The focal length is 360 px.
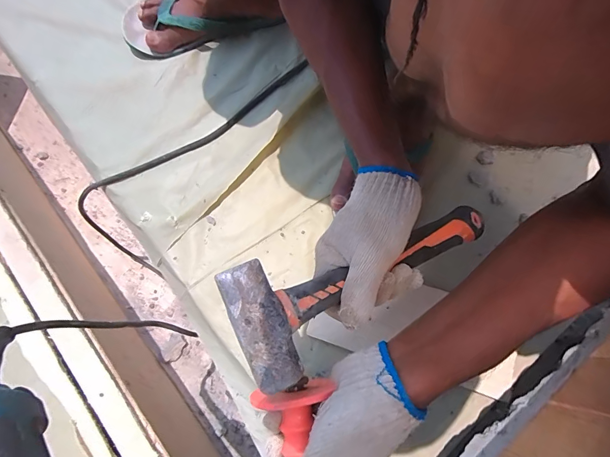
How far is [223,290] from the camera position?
0.917 feet

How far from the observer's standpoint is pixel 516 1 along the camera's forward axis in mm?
96

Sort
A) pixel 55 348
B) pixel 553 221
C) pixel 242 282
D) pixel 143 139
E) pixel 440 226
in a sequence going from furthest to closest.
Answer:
pixel 143 139
pixel 55 348
pixel 440 226
pixel 553 221
pixel 242 282

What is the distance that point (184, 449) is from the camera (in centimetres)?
57.6

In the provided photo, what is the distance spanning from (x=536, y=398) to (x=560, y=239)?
13.9 cm

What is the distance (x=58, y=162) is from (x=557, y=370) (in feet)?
2.875

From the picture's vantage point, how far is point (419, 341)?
28.8cm

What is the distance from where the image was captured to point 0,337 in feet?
0.873

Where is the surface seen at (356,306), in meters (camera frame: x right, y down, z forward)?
(0.042, 0.066, 0.300)

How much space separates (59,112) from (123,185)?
15.3cm

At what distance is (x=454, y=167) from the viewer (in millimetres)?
512

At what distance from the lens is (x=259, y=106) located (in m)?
0.534

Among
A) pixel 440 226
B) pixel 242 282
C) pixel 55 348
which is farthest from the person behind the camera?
pixel 55 348

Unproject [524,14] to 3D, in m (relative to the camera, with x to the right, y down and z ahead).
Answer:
(0.058, -0.056, 0.096)

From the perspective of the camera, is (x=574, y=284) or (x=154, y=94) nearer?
(x=574, y=284)

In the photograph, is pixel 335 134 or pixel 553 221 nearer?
pixel 553 221

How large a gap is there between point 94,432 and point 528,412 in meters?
0.445

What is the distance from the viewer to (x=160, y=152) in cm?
51.2

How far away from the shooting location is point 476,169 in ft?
1.668

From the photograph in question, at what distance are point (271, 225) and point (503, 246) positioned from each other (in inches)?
10.86

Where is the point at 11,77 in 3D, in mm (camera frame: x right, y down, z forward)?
(-662, -340, 792)

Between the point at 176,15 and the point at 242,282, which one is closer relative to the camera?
the point at 242,282

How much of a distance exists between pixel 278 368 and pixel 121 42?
57.6 centimetres
